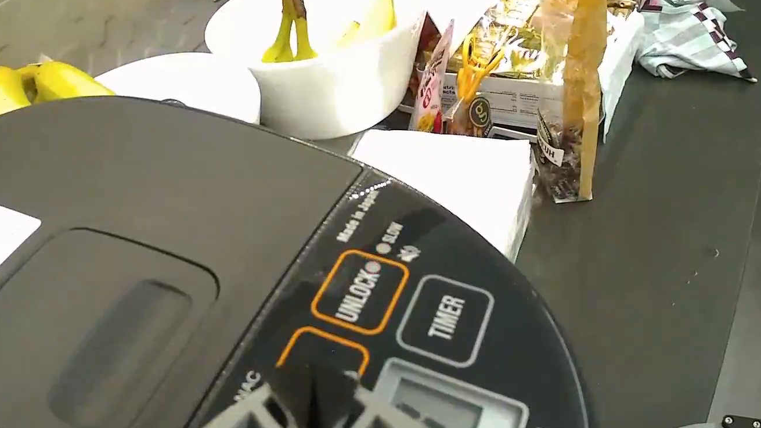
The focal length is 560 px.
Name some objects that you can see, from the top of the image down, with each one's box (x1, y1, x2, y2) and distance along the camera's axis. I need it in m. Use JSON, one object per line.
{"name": "brown snack bag", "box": [446, 37, 496, 137], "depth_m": 0.618}
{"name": "white bowl", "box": [97, 53, 261, 124], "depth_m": 0.486}
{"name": "yellow banana", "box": [34, 60, 112, 103], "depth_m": 0.417}

